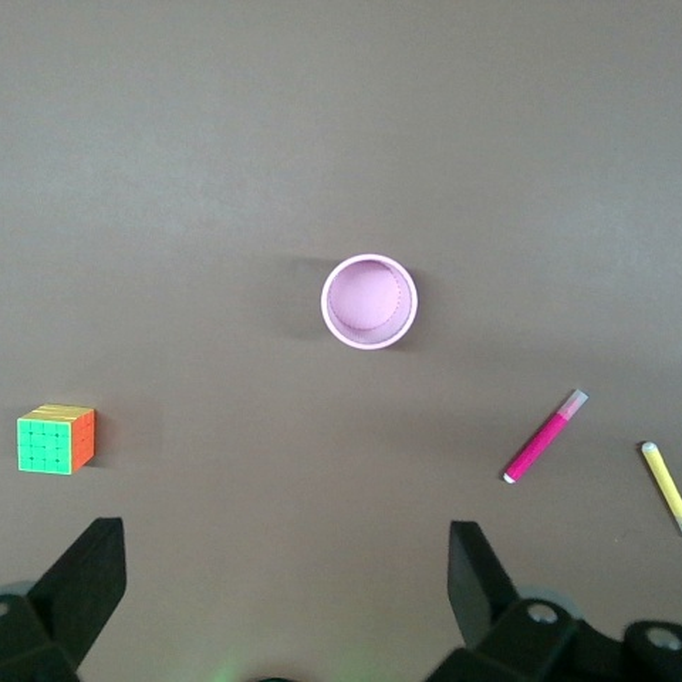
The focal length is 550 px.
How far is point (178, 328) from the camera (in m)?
0.631
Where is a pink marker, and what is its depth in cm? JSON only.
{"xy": [559, 419], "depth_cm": 62.6}
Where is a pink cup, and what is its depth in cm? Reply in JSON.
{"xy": [368, 301], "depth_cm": 61.3}
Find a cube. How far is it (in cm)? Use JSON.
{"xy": [56, 434], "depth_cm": 59.4}
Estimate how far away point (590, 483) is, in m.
0.644
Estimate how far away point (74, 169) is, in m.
0.605
